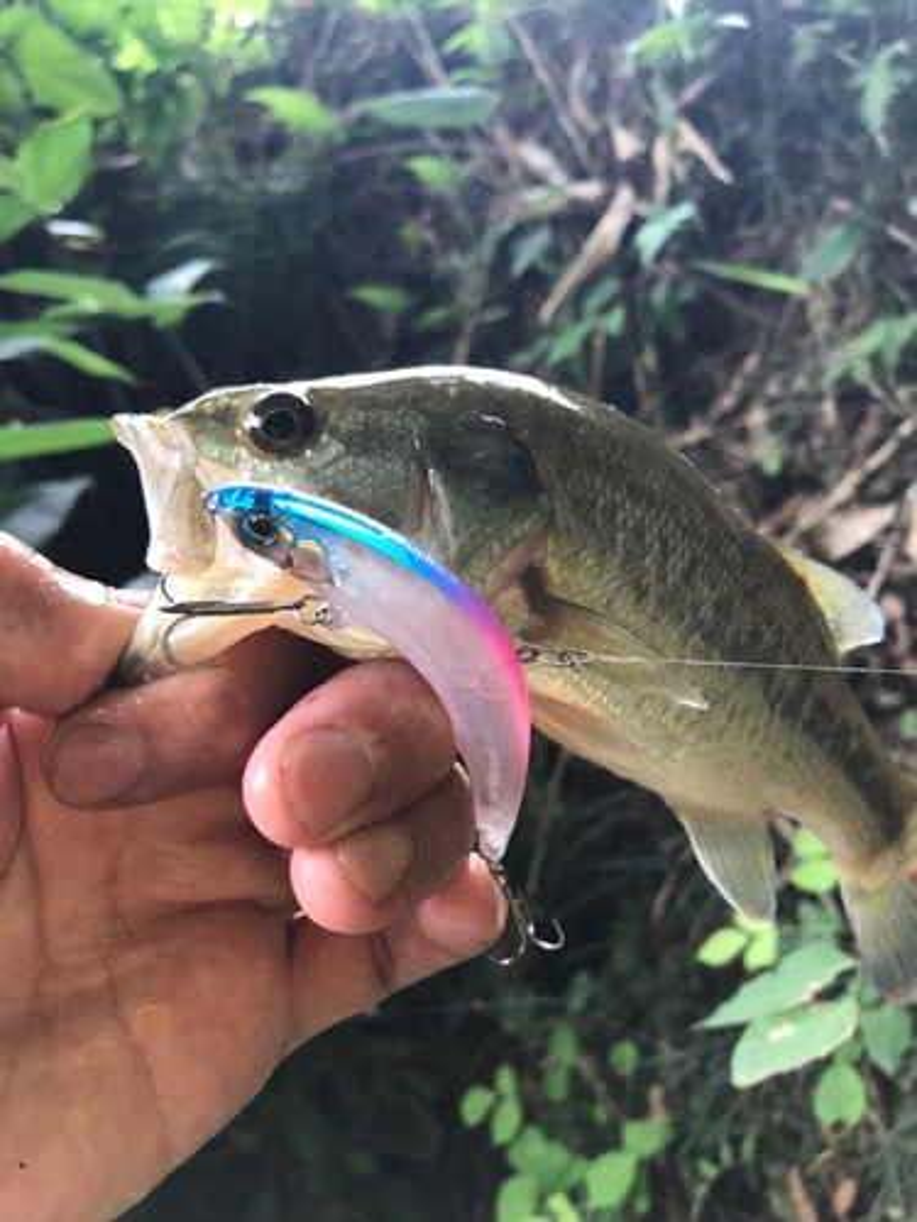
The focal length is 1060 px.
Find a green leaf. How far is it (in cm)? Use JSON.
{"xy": [783, 983], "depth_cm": 28.9}
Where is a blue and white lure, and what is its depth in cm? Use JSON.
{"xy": [412, 626], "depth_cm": 12.6}
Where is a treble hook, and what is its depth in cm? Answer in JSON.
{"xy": [231, 612], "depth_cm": 13.2}
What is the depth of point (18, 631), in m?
0.162
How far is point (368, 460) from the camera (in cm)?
15.1
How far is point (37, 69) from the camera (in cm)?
34.5
